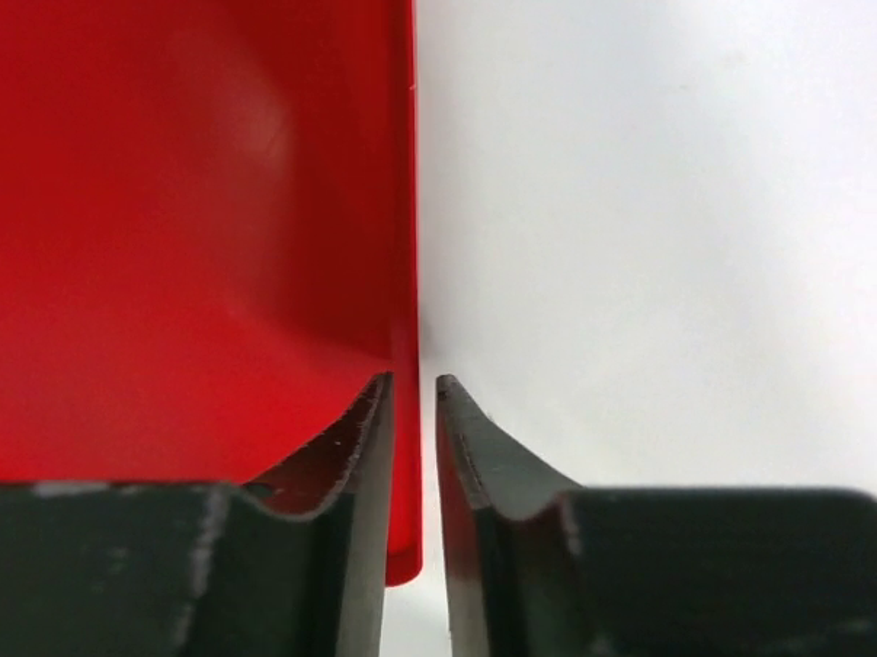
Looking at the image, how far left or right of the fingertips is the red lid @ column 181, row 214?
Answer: Left by 2.2 inches
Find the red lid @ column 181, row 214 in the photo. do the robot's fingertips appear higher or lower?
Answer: Lower
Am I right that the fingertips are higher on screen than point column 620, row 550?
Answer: Yes
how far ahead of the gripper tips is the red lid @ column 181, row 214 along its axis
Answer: 1.0 inches
